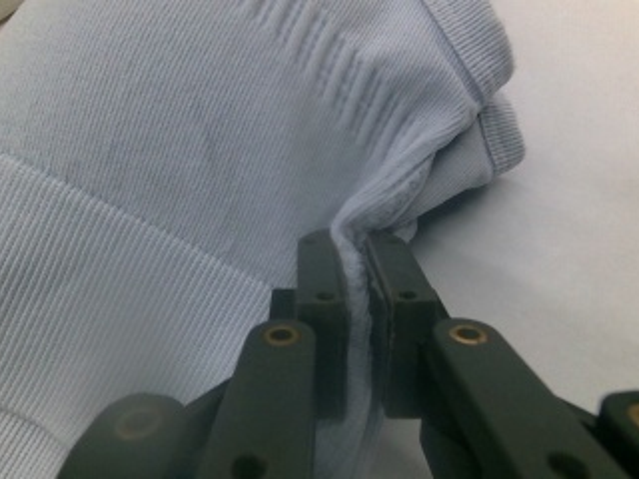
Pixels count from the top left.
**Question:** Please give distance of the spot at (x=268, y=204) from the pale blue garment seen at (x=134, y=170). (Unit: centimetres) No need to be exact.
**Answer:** I get 3 centimeters.

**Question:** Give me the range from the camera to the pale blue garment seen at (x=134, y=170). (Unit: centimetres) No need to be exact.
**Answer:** I'd estimate 9 centimeters.

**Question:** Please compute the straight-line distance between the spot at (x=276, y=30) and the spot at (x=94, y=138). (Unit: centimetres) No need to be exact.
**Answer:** Roughly 5 centimeters.

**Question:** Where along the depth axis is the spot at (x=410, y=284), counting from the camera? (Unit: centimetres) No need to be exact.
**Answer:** Close to 8 centimeters.

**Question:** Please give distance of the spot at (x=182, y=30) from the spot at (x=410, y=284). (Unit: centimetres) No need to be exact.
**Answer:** My estimate is 7 centimeters.

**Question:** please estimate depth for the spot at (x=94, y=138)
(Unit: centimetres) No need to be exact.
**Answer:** Approximately 9 centimeters.

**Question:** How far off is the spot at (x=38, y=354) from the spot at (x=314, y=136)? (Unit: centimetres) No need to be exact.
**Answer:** Best guess: 7 centimeters.

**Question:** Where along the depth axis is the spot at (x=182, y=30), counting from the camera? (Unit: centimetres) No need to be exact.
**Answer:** 9 centimeters.

